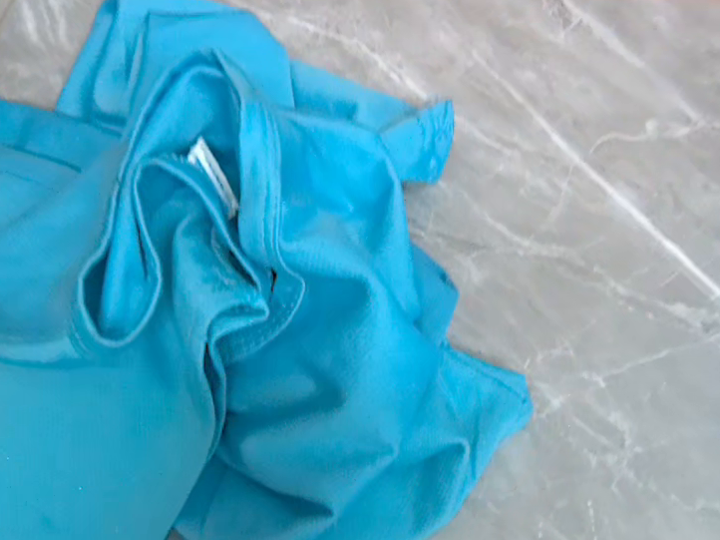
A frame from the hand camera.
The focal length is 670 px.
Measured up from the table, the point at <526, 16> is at 0.0 cm.
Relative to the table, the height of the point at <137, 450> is 3.0 cm.
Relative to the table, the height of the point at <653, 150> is 0.0 cm.
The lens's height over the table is 24.5 cm.
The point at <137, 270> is 6.7 cm above the table.
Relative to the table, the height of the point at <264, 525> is 2.2 cm.
